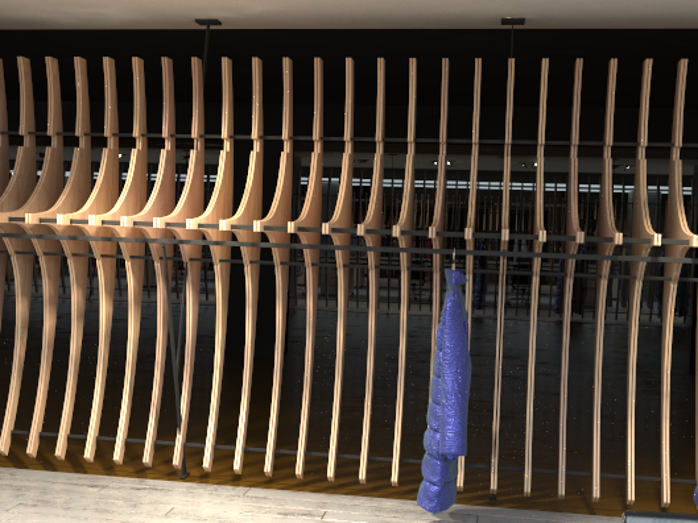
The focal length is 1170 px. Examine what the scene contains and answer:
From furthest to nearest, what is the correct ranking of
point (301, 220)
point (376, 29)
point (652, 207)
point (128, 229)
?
point (652, 207) > point (376, 29) > point (128, 229) > point (301, 220)

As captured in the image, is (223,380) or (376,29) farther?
(223,380)

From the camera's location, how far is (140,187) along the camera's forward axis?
7.06m

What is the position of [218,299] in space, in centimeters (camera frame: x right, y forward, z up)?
(-78, 694, -23)

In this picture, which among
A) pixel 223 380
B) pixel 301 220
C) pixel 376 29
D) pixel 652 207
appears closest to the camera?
pixel 301 220

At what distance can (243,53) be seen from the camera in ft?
30.9

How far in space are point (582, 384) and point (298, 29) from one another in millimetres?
5705

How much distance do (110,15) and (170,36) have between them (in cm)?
159

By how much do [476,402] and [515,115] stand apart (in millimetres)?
3827

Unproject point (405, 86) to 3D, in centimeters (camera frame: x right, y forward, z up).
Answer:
(54, 1141, 169)

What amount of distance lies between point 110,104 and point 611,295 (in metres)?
7.86

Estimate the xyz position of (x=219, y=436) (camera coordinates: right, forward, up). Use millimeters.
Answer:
(-934, 8393, -1268)

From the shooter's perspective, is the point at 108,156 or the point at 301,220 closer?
the point at 301,220

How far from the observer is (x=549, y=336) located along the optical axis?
44.3 feet

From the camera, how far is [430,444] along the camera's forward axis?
5.95 metres

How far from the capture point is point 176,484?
676 cm

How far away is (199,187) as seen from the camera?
23.1ft

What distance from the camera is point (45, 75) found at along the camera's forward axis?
36.8ft

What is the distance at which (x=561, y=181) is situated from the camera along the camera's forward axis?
13.4m

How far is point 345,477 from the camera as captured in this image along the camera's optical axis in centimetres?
724

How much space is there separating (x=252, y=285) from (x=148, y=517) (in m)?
1.59

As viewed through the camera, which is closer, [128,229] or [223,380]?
[128,229]

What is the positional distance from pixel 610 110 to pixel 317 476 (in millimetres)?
2783
